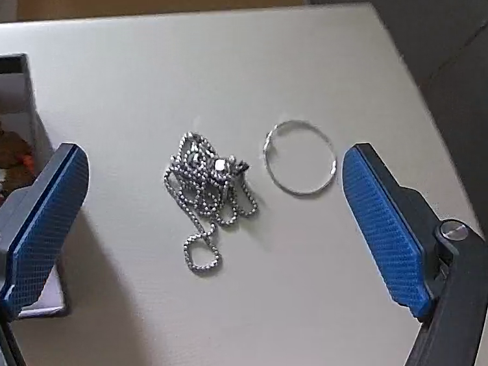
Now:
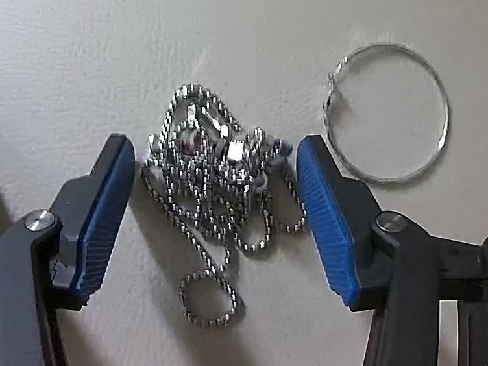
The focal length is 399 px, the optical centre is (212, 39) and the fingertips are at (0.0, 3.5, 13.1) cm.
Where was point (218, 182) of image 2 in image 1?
[210, 182]
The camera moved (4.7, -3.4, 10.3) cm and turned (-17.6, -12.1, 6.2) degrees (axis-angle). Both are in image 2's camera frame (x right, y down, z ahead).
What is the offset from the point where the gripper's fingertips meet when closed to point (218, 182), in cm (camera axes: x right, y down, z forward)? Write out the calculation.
Same point in image 1: (210, 182)
Lens distortion: small
With the camera's turn undone = (210, 182) rotated by (17.6, 12.1, -6.2) degrees = (302, 50)
Parallax in y = 50 − 182 = -132 px
Pixels from centre = 50 − 39 = 11 px
Depth = (focal length × move down − pixels from centre × move ahead) / parallax = (399 × (-3.4) − 11 × 10.3) / (-132) = (-1356.6 − 113.3) / (-132) = -1469.9 / (-132) = 11.1 cm
Right of the camera ≈ 0.2 cm
Down from the camera ≈ 4.2 cm
From the fingertips = (right, down, depth) − fingertips = (0.2, 4.2, 11.1) − (0.0, 3.5, 13.1) = (0.2, 0.7, -2.0) cm
Between the fingers? yes
